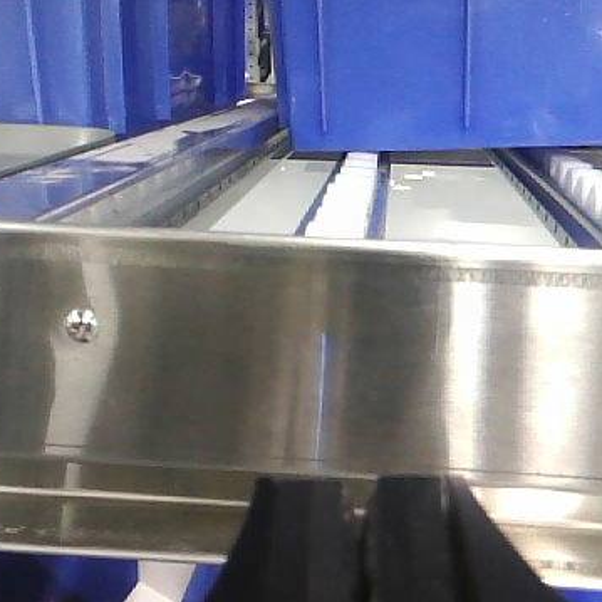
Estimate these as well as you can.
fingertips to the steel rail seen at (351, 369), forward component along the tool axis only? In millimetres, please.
93
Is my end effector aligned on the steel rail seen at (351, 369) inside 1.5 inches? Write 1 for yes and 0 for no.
1
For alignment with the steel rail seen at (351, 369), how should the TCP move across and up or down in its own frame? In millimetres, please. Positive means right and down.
[1, 21]
